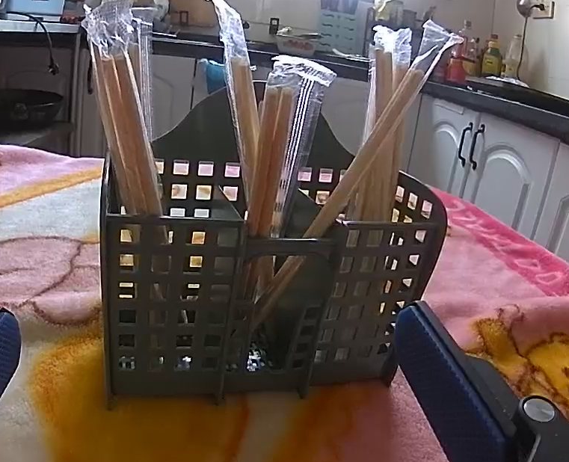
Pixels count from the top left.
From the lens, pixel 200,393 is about nine inches away.
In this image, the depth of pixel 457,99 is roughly fifty-one inches.
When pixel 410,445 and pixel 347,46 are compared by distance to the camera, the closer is pixel 410,445.
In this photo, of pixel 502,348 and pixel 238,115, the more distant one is pixel 502,348.
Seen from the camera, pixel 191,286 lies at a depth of eight inches.
